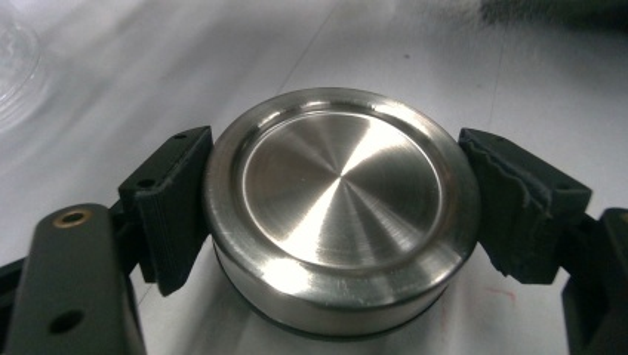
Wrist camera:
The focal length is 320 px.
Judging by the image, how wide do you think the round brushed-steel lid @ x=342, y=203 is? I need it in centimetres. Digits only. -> 7.0
